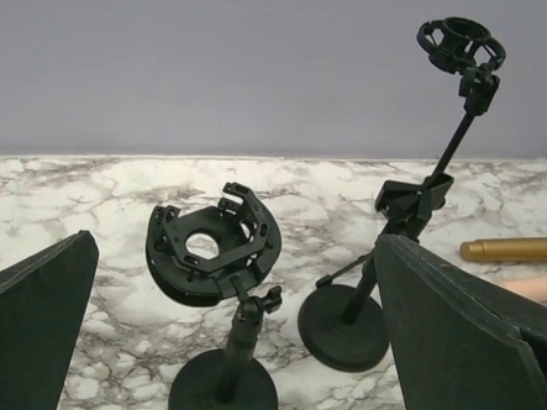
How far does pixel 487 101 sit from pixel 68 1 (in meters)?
0.473

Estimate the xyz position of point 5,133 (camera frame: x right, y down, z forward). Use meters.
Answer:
(-0.374, -0.099, 0.655)

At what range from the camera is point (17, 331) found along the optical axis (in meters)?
0.101

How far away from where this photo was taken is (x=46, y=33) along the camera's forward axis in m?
0.569

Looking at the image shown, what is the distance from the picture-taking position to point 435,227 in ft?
2.403

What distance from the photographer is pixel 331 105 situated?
0.736 metres

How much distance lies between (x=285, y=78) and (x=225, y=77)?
0.087m

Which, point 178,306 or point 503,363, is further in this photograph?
point 178,306

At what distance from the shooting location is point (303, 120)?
29.42 inches

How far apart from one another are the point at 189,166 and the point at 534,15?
1.792ft

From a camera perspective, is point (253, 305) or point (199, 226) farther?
point (199, 226)

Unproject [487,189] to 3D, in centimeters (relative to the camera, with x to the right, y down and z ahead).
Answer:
(36.1, -2.6, 82.4)

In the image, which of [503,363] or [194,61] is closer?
[503,363]

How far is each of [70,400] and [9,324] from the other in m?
0.427

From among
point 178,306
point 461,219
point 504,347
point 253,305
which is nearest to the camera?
point 504,347

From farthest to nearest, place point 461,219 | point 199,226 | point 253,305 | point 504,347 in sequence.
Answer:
point 461,219 → point 199,226 → point 253,305 → point 504,347

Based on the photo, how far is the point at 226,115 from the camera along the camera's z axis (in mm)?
711

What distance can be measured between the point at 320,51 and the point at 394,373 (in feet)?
1.392

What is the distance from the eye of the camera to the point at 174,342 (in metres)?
0.526

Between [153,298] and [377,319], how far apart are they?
0.265m

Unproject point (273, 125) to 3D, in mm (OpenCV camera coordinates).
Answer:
(0, -123, 742)

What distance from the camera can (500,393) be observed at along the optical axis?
76 mm

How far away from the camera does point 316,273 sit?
24.84 inches
